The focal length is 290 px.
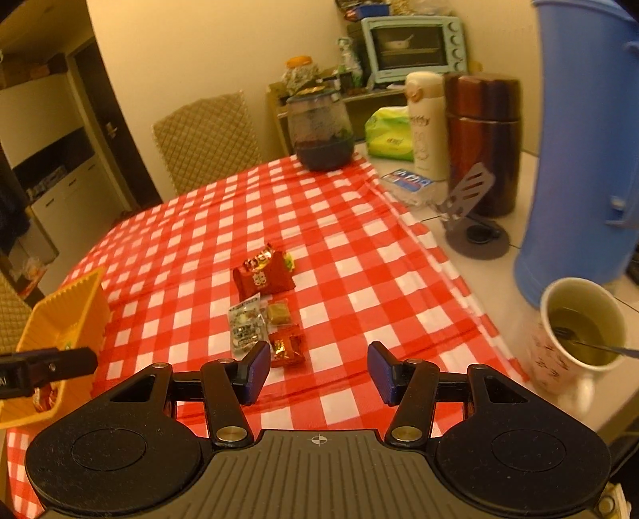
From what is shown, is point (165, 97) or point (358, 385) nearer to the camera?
point (358, 385)

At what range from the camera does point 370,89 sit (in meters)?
1.04

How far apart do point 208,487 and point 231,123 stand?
4.353 ft

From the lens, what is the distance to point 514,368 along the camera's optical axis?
212mm

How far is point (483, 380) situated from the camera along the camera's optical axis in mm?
75

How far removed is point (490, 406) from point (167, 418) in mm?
79

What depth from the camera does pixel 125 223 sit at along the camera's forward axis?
2.283ft

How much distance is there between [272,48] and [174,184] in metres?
0.80

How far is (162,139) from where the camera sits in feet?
3.52

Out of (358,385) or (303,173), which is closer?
(358,385)

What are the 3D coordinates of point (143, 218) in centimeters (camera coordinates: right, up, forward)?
(-46.3, 15.2, 68.1)

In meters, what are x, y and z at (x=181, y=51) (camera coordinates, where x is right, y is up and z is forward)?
(-0.654, 1.072, 1.010)

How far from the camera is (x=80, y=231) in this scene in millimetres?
2073

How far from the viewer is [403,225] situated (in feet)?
1.27

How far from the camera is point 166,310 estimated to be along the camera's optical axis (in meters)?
0.38

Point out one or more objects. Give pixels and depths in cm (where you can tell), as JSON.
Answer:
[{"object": "red pouch", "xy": [263, 275], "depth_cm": 34.3}, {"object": "yellow tray", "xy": [80, 307]}, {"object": "tan sweet", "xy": [278, 313], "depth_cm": 30.9}, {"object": "small red-gold candy", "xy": [285, 349], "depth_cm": 27.0}, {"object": "spoon", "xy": [579, 339]}, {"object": "clear grey packet", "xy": [245, 325]}]

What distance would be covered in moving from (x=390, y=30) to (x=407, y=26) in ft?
0.25

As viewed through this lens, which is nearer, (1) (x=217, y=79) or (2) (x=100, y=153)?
(1) (x=217, y=79)
